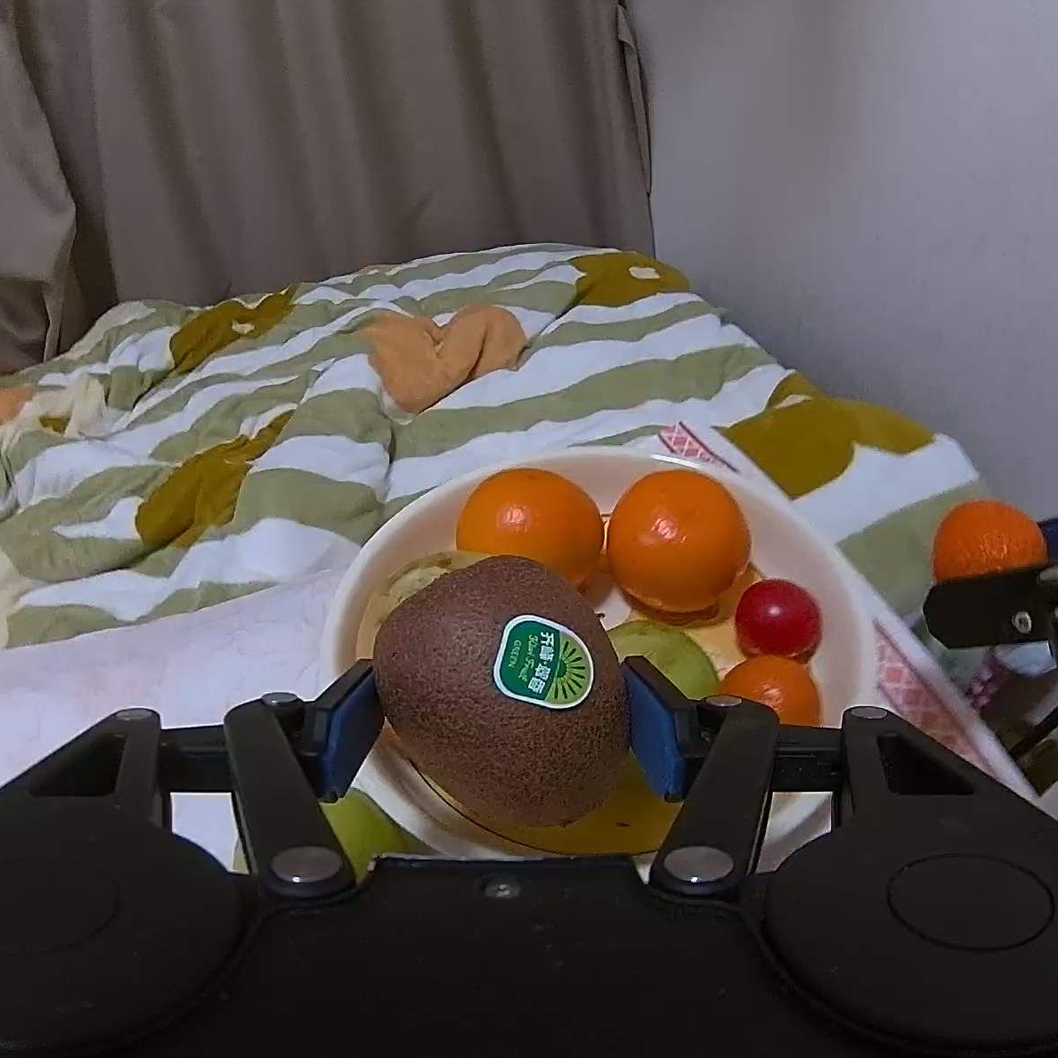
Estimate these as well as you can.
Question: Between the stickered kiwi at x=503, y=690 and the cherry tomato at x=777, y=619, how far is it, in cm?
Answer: 14.3 cm

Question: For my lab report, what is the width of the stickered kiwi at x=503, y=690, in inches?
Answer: 1.9 in

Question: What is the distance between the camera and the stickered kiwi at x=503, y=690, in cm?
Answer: 12.4 cm

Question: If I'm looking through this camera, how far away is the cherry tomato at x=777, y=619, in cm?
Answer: 22.6 cm

